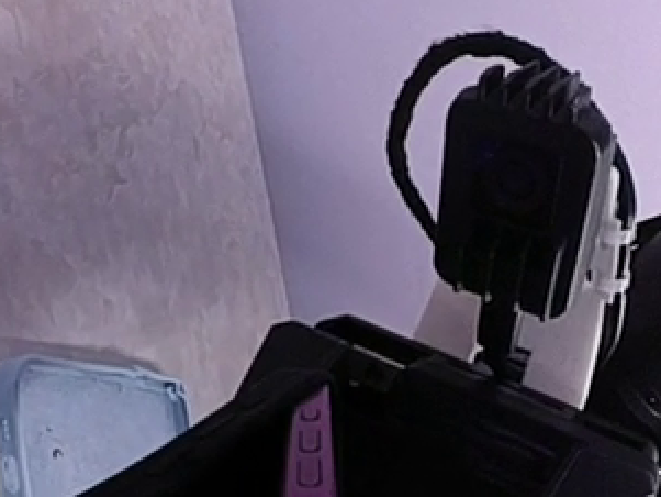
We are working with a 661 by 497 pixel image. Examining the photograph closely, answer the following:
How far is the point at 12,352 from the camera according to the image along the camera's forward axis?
9.59 inches

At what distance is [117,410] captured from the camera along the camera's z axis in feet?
0.996

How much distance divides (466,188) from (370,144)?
0.566m

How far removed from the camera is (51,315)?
27.3 centimetres

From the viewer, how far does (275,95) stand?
73.9 cm

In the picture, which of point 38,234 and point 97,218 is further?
point 97,218

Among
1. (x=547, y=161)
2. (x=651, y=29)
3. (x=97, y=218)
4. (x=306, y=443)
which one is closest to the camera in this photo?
(x=306, y=443)

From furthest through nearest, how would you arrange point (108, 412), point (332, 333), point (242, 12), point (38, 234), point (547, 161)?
point (242, 12), point (108, 412), point (38, 234), point (332, 333), point (547, 161)

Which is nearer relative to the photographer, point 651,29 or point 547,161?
point 547,161

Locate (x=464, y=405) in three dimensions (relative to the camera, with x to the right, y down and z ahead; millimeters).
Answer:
(34, 39, 192)

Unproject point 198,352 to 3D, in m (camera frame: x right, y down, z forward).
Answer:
(-0.073, 0.057, 0.424)

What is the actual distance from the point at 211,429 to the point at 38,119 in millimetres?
207

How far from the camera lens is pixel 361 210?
0.731 metres

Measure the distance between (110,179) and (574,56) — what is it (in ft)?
1.650

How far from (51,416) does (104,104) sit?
0.542ft

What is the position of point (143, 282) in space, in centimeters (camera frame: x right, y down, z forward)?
(-9.0, 1.6, 36.7)

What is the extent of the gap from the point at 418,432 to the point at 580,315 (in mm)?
52

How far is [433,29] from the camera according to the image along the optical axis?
0.719 metres

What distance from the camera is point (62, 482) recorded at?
0.820 ft

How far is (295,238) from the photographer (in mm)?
739

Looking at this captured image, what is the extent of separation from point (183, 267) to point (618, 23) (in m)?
0.499

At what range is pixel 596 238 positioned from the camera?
0.581ft

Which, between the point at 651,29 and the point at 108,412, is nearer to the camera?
the point at 108,412
